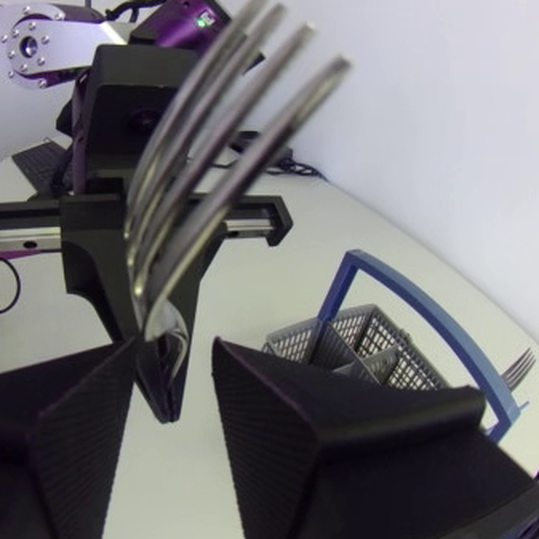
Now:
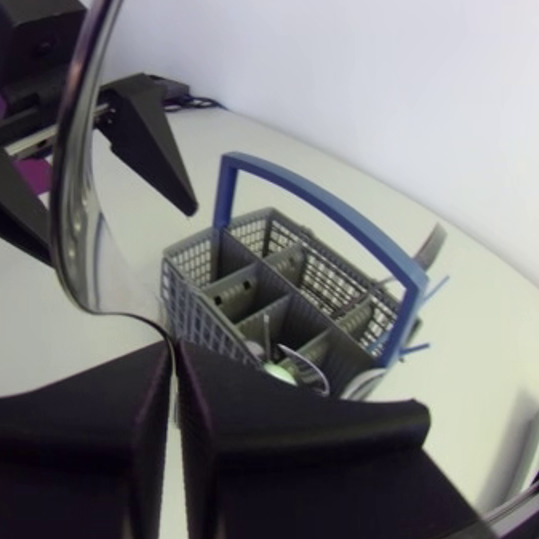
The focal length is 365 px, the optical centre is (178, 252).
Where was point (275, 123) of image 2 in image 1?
[374, 204]
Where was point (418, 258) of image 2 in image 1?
[505, 377]
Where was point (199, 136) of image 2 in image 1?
[298, 206]
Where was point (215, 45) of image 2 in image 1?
[323, 113]
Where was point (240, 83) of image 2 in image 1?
[344, 157]
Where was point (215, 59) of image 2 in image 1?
[322, 128]
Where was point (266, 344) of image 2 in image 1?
hidden
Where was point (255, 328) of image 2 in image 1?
hidden
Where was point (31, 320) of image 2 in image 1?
hidden
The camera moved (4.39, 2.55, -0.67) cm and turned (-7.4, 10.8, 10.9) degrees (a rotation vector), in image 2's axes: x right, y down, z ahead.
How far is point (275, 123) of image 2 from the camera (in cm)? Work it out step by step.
Same point in image 1: (374, 204)
Lens distortion: too large to triangulate
Depth by eye ≈ 91.3 cm
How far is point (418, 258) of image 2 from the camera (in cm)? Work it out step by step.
Same point in image 1: (505, 377)
Lens distortion: too large to triangulate
Depth by eye ≈ 29.1 cm
